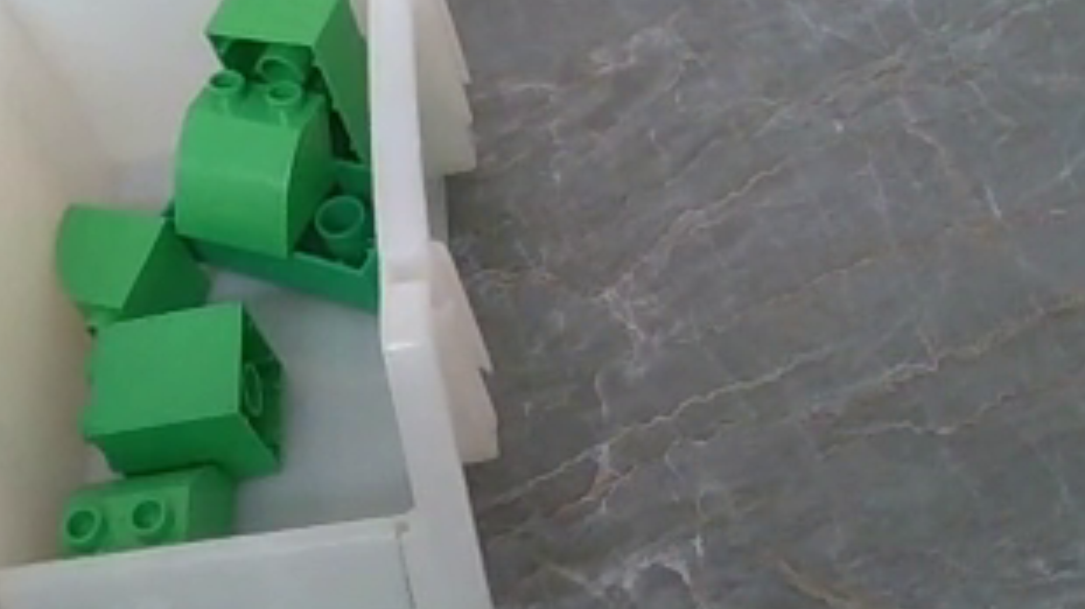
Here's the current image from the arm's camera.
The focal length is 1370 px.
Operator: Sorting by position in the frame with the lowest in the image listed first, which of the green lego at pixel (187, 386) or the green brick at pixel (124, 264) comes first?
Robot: the green lego
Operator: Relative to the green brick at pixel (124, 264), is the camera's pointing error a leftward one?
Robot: no
